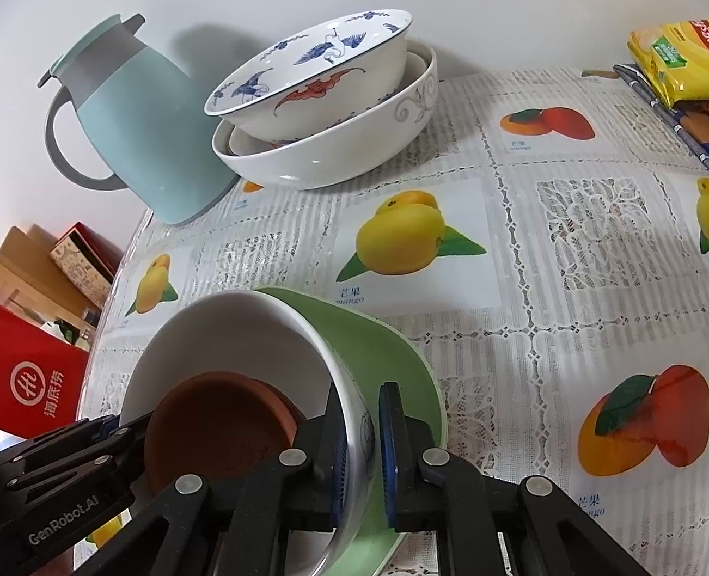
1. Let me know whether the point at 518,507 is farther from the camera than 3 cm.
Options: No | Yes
Yes
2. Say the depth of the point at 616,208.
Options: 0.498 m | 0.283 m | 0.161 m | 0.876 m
0.161 m
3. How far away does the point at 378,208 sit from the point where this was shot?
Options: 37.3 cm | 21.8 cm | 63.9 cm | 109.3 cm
21.8 cm
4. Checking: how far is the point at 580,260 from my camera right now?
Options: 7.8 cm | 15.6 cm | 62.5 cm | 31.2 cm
15.6 cm
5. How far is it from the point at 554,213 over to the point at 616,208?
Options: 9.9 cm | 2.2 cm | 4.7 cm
4.7 cm
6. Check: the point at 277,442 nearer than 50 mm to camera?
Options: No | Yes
No
